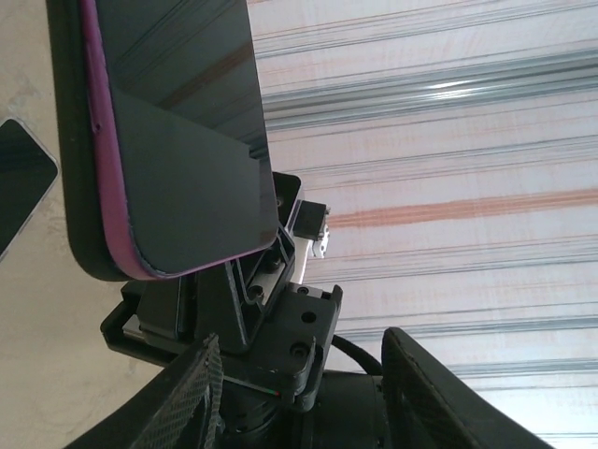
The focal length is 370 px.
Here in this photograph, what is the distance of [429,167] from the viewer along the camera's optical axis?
2.426 feet

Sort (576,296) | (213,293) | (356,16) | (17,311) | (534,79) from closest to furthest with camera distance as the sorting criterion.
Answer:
1. (213,293)
2. (17,311)
3. (356,16)
4. (576,296)
5. (534,79)

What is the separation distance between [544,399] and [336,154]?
0.59m

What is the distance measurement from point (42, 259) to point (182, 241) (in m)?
0.36

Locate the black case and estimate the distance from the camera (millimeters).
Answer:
(70,139), 81 millimeters

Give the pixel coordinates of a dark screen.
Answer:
(177, 122)

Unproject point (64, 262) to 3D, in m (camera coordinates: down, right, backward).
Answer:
(0.044, -0.255, -0.399)

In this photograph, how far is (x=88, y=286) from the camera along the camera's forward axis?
1.411 feet

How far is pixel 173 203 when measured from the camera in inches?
3.78

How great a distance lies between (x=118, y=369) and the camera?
1.540ft

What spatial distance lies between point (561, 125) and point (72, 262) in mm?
874

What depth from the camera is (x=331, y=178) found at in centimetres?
76.5

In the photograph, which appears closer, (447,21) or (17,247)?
(17,247)

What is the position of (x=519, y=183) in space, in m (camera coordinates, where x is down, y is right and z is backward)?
(-0.075, 0.441, -0.708)

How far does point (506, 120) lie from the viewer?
2.413 ft

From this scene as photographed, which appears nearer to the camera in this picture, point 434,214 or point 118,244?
point 118,244

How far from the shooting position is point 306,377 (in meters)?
0.14

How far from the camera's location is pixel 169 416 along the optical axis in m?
0.07

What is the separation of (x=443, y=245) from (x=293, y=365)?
634 mm
